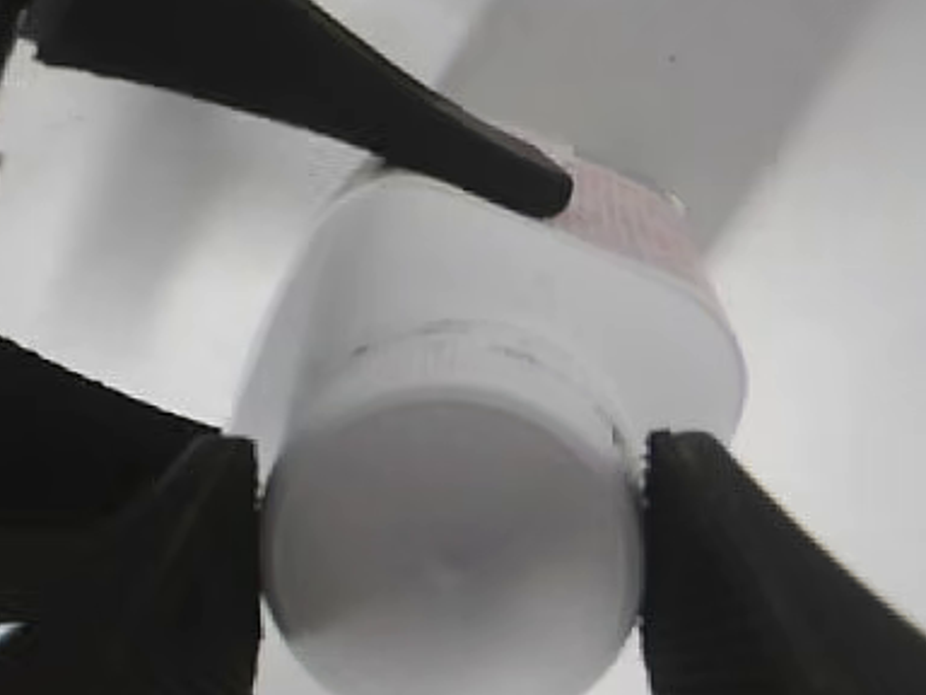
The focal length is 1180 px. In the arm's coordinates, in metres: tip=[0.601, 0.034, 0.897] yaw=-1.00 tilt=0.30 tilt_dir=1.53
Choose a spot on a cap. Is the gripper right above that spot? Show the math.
Cap: pixel (447, 558)
Where the gripper would land: (457, 523)
Error right in the picture: about 0.000 m
Error up in the picture: about -0.001 m
Picture right, in the arm's axes = (cos(yaw), sin(yaw)) = (cos(-1.00), sin(-1.00)) = (0.540, -0.841)
Picture up, in the arm's axes = (-sin(yaw), cos(yaw)) = (0.841, 0.540)
Move = error right * picture right + error up * picture up = 0.000 * (0.540, -0.841) + (-0.001) * (0.841, 0.540) = (-0.001, -0.001) m
New position = tip + move = (0.601, 0.034) + (-0.001, -0.001) = (0.600, 0.033) m
Length of the move = sqrt((-0.001)^2 + (-0.001)^2) = 0.001 m
Lined up (within 0.02 m)? 0.001 < 0.02, so yes
